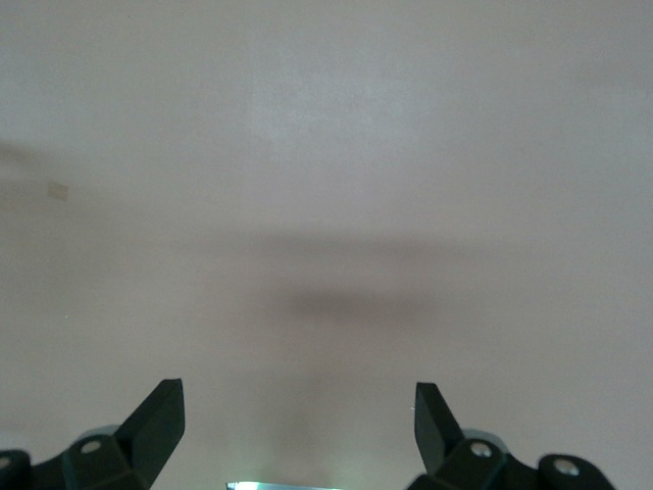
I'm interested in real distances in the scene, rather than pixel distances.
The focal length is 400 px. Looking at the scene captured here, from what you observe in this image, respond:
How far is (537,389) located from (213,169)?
587 millimetres

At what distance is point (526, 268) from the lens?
56.8 cm

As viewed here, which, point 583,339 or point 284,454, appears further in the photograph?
point 284,454

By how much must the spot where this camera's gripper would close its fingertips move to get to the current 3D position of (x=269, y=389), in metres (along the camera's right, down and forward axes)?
(-0.083, 0.165, 0.457)

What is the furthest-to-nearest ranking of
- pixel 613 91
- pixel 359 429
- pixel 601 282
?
pixel 359 429, pixel 601 282, pixel 613 91

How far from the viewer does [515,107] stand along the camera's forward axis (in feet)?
1.718

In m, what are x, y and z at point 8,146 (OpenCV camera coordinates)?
(-0.456, -0.143, 0.557)

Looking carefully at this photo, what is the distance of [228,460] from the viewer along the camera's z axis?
652 millimetres

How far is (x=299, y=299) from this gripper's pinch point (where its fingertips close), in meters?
0.427

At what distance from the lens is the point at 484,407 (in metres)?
0.615

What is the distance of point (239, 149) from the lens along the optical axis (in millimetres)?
547

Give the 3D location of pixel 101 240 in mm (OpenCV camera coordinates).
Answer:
(-337, -9, 581)

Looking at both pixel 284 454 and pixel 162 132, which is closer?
pixel 162 132

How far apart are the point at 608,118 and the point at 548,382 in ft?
1.278

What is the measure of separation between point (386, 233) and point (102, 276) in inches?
16.90

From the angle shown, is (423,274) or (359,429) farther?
(359,429)

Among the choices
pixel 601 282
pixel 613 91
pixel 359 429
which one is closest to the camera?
pixel 613 91

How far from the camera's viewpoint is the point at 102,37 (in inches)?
20.60

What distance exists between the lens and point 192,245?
57.8 cm

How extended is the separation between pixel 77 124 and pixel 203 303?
30.9 cm

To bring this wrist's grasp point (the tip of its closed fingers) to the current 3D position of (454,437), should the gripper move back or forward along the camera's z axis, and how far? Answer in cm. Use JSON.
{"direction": "back", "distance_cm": 4.9}

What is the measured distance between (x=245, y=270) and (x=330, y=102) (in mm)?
265

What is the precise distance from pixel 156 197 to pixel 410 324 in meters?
0.415

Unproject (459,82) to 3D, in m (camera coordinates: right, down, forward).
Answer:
(0.173, -0.218, 0.520)

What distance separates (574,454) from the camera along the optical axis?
0.626 metres

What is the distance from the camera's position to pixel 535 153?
535mm

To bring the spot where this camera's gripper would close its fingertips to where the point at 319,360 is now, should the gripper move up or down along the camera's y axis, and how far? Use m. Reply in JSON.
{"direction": "down", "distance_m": 0.116}
